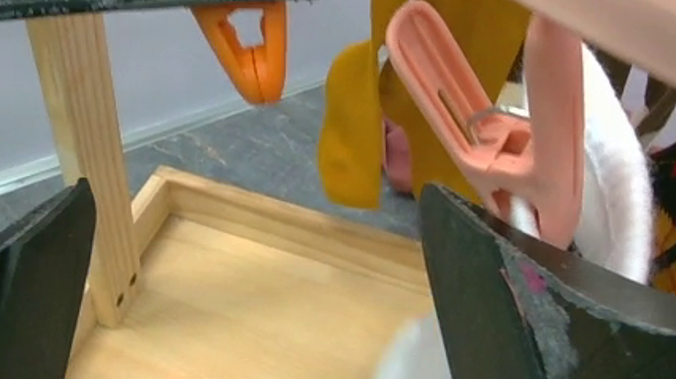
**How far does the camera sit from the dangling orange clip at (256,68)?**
It's about 116 millimetres away.

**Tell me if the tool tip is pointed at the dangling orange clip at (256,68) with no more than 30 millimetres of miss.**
no

